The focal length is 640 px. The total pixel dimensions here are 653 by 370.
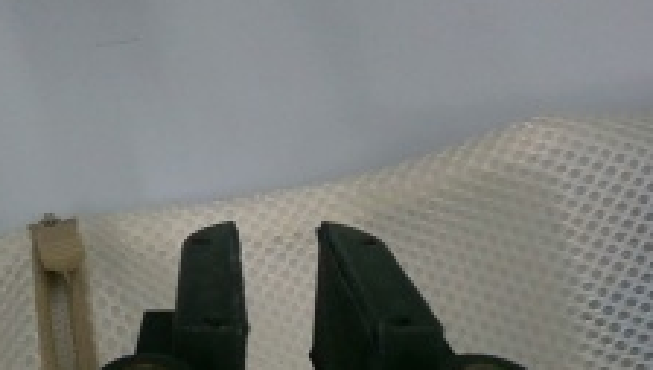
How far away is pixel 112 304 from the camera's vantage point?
6.37 inches

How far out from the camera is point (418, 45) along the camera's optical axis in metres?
0.230

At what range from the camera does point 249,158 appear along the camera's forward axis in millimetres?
195

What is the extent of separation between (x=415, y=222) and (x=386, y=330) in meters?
0.113

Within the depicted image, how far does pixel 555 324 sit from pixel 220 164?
0.343ft

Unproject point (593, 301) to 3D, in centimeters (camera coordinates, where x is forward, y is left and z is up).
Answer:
(18.3, -7.1, -3.2)

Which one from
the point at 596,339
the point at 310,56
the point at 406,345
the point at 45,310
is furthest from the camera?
the point at 310,56

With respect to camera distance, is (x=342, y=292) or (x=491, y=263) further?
(x=491, y=263)

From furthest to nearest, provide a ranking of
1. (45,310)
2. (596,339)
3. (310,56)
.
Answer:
(310,56), (596,339), (45,310)

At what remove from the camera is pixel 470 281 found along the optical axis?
18.5 centimetres

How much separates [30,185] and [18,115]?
0.023 metres

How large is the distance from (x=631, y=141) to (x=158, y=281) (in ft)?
0.447

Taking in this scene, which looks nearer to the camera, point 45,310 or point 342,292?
point 342,292

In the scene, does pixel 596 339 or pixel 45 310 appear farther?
pixel 596 339

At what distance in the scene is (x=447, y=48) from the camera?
23.3cm

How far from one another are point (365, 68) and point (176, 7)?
0.066m

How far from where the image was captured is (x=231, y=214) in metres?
0.184

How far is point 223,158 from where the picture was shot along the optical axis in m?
0.192

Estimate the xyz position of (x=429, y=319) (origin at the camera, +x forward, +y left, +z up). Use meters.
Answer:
(0.079, -0.012, -0.016)

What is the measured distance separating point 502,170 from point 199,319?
12.8 centimetres

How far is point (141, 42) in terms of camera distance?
0.651 feet

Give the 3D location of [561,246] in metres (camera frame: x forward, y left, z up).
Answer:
(0.184, -0.063, -0.017)

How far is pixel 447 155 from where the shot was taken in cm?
18.9
